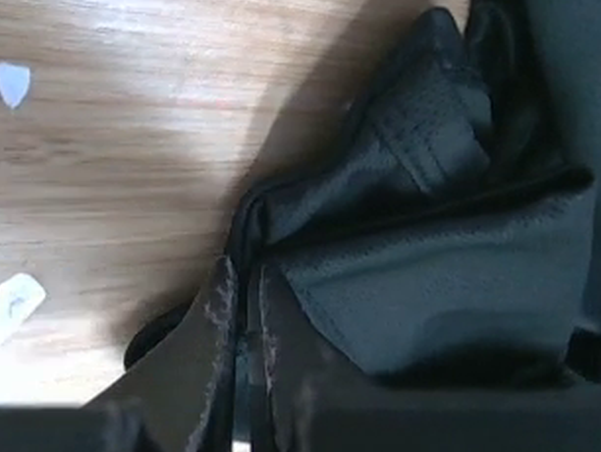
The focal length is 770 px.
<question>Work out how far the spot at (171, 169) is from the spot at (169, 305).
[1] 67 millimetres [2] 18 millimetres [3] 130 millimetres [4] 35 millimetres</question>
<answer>4</answer>
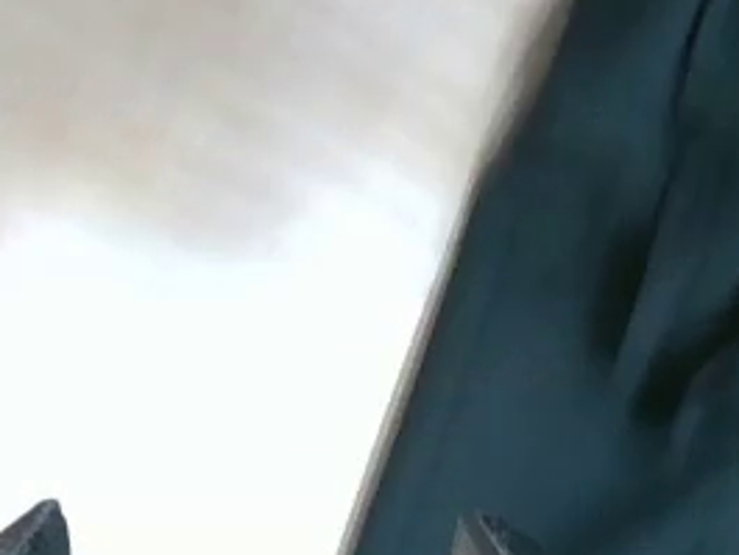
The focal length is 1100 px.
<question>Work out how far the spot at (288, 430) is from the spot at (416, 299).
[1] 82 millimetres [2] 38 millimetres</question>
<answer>2</answer>
